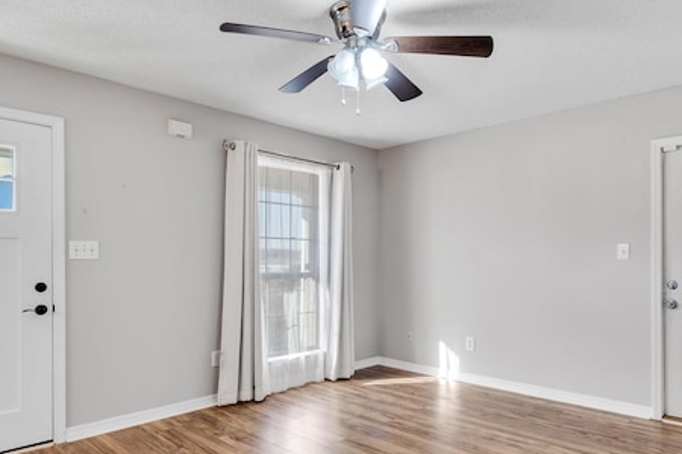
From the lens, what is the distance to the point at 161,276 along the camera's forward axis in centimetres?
366

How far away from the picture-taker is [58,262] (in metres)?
3.18

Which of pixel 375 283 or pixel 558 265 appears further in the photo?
pixel 375 283

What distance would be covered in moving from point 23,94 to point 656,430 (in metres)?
4.73

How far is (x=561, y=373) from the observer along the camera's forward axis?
3.77 meters

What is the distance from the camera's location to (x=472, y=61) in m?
2.95

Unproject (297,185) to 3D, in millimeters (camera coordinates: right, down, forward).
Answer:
(-409, -395, 4654)

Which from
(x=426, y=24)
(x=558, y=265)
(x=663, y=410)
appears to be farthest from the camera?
(x=558, y=265)

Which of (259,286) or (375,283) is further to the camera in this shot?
(375,283)

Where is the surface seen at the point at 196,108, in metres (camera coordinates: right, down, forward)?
(-1.15, -0.94, 3.94)

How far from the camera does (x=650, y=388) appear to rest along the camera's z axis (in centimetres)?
327

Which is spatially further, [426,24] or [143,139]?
[143,139]

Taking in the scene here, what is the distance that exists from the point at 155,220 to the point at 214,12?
171 centimetres

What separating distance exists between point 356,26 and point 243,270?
2.38 meters

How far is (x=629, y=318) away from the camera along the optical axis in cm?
342

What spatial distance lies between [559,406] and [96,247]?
372 centimetres

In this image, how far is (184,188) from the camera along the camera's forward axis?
3822mm

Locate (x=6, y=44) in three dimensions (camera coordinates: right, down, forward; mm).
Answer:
(-1933, -1051, 2953)

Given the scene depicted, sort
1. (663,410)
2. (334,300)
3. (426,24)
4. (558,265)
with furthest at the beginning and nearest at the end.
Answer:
(334,300), (558,265), (663,410), (426,24)

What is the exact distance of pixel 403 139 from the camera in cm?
495

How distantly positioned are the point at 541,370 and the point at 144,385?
3.21 metres

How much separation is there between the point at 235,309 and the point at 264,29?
2419mm

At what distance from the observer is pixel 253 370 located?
156 inches
